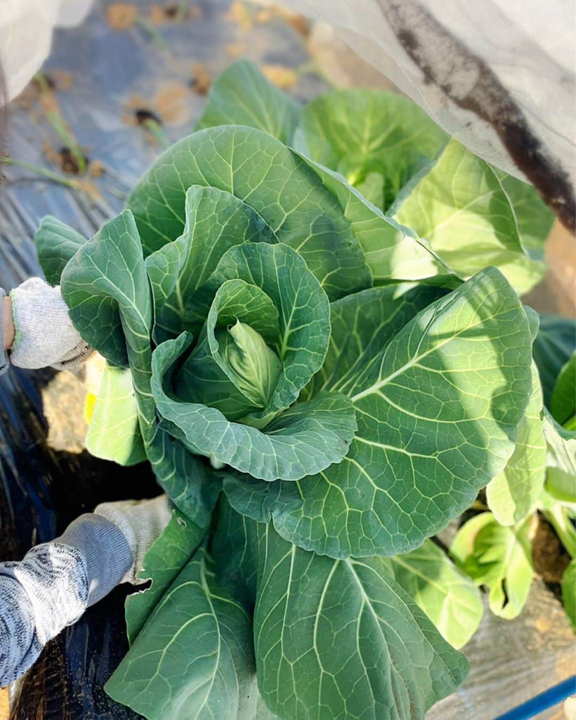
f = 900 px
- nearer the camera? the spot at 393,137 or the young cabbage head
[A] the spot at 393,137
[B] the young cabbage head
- [B] the young cabbage head
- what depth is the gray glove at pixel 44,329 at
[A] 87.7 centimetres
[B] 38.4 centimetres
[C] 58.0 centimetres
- [A] 87.7 centimetres
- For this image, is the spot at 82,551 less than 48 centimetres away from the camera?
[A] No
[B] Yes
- [A] No
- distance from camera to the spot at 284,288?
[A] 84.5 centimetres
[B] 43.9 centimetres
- [A] 84.5 centimetres
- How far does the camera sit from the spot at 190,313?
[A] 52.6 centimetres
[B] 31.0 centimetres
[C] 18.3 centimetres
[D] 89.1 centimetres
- [D] 89.1 centimetres
